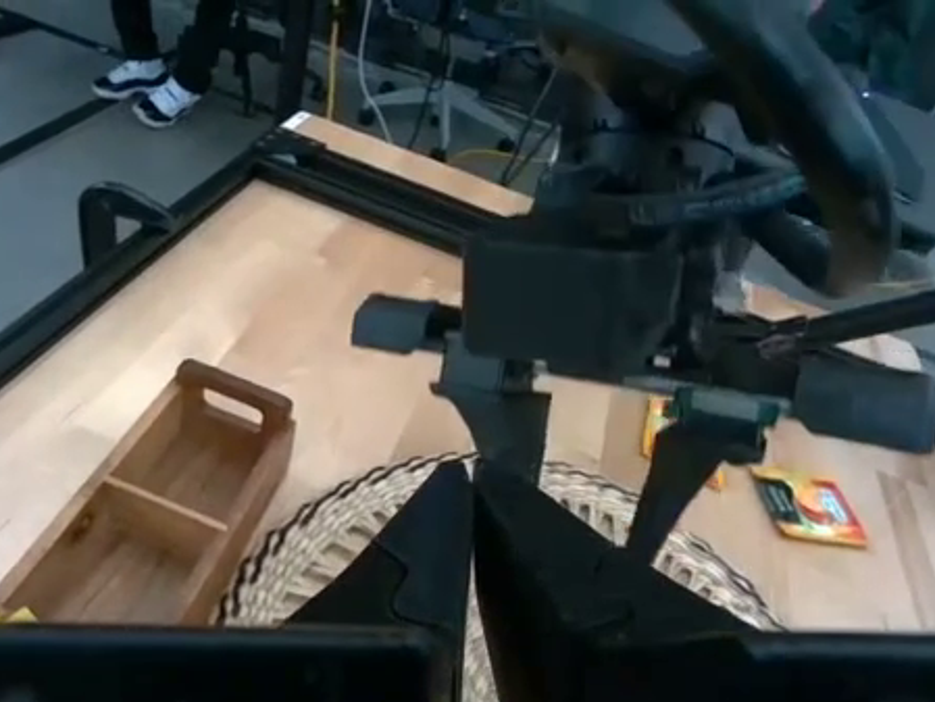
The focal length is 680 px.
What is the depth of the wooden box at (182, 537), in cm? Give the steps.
Actual span ~ 8.7 cm
Endpoints: (99, 468), (230, 578)
Span in the image = sqrt((230 - 99)**2 + (578 - 468)**2) = 171 px
Depth = focal length * actual span / span in the image = 680 * 8.7 / 171 = 34.6 cm
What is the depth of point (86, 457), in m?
0.402
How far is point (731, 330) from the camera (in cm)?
21.3
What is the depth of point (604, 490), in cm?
46.7
